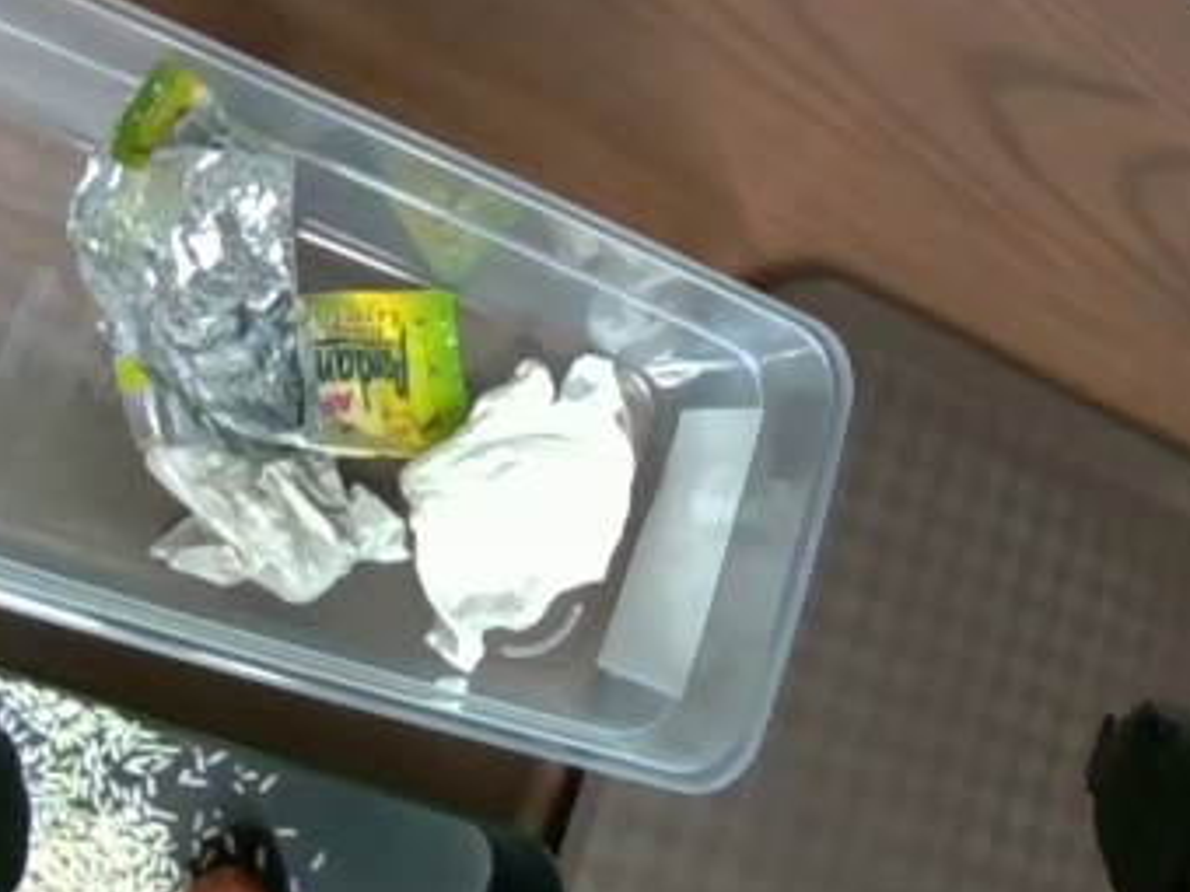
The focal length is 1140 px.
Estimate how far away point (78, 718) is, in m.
0.327
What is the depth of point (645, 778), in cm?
29.1
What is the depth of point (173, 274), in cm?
27.5
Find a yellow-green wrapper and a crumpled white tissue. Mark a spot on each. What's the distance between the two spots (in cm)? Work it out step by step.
Yellow-green wrapper: pixel (386, 372), depth ~ 35.4 cm
Crumpled white tissue: pixel (526, 512), depth ~ 35.2 cm
Offset in the image plane ~ 6.1 cm
Depth offset = 35.4 - 35.2 = 0.2 cm
Straight-line distance = sqrt(offset in the image plane**2 + depth offset**2) = sqrt(6.1**2 + 0.2**2) = 6.1 cm
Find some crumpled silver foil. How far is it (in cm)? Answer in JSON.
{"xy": [201, 295], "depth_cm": 28.0}
